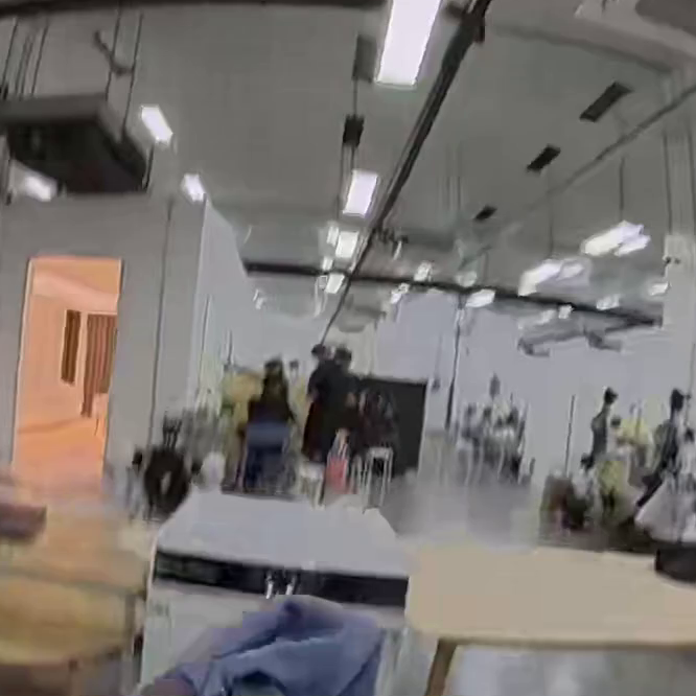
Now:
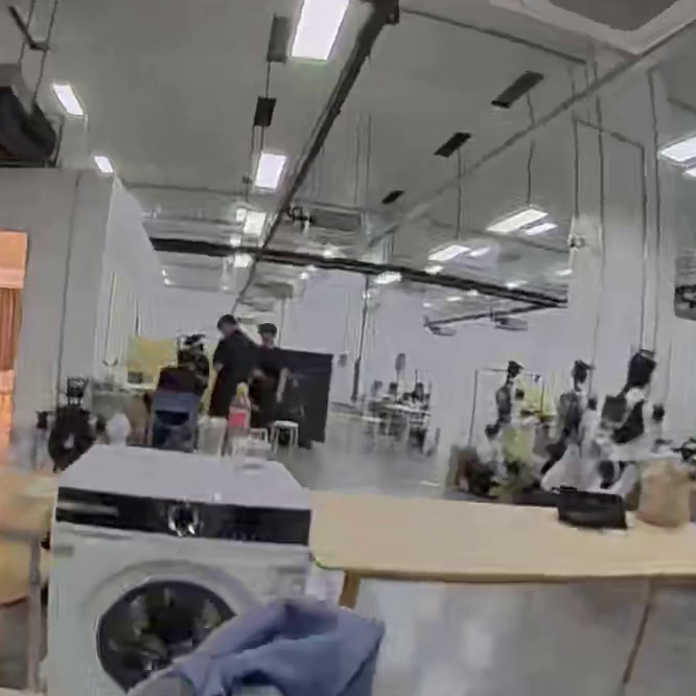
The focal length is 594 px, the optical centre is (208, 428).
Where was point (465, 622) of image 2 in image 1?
[553, 666]
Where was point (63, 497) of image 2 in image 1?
[161, 559]
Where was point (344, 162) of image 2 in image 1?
[435, 181]
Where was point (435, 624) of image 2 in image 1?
[520, 667]
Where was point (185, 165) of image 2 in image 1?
[275, 187]
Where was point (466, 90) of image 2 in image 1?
[554, 103]
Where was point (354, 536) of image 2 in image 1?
[450, 599]
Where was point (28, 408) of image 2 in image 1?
[123, 441]
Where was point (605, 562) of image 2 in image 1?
out of view
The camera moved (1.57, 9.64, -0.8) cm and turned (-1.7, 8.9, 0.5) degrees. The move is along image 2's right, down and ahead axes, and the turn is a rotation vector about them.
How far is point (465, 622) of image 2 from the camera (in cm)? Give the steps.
Match in image 1: (553, 666)
Lens distortion: too large to triangulate
Depth ~ 282.1 cm
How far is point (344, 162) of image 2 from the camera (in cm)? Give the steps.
Match in image 1: (435, 181)
Lens distortion: too large to triangulate
Depth ~ 783.6 cm
